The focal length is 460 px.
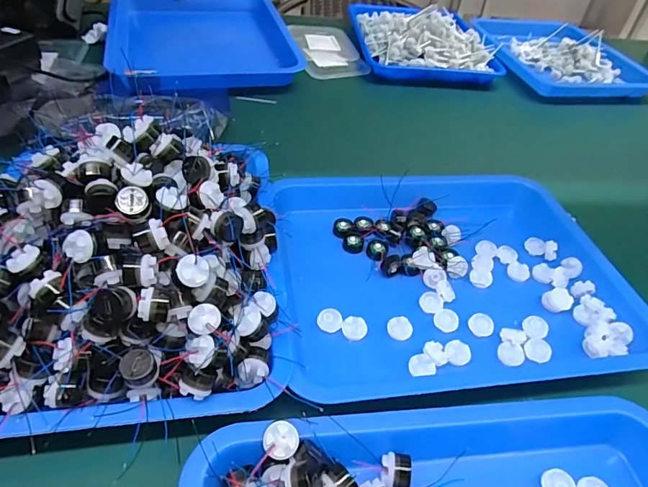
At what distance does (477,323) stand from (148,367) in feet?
0.877

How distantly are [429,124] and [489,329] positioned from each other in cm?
37.5

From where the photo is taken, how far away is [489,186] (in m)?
0.518

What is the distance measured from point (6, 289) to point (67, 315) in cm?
5.6

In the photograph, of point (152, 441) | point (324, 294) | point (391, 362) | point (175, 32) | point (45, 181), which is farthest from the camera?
point (175, 32)

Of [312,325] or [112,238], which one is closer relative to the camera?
[112,238]

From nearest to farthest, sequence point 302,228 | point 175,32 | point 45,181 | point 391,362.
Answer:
point 45,181, point 391,362, point 302,228, point 175,32

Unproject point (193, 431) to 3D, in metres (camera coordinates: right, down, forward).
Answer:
(-0.085, 0.122, 0.297)

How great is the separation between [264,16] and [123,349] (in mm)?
819

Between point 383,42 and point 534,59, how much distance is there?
0.987 feet

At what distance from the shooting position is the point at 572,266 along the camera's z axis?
1.475 feet

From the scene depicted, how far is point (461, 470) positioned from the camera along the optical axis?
30.7cm

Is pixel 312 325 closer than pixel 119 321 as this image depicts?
No

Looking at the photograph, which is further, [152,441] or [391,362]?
[391,362]

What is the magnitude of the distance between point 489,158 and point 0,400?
24.30 inches

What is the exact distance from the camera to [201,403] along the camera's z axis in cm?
29.9

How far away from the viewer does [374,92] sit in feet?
2.459

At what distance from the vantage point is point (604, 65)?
0.860 metres

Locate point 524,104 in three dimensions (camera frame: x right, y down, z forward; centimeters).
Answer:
(31.9, -22.1, 72.6)

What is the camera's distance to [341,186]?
479mm

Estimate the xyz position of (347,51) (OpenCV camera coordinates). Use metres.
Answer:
(0.042, -0.348, 0.828)

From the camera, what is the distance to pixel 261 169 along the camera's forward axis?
1.635ft

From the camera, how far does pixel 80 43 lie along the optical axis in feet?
2.518
